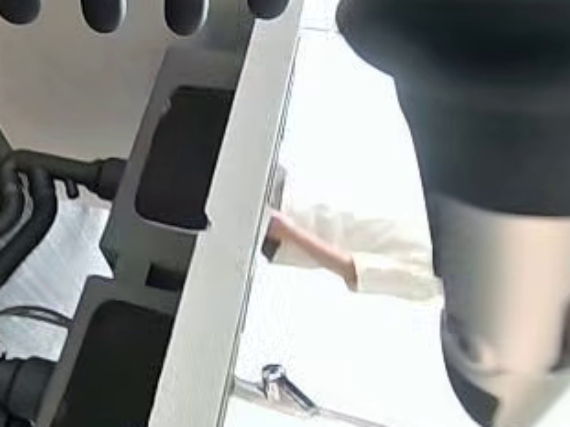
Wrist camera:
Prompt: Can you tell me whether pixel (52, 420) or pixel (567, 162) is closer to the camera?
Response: Pixel (567, 162) is closer to the camera.

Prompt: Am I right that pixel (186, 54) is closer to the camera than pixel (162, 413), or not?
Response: No.

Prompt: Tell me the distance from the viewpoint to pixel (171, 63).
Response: Estimated at 0.801 meters.

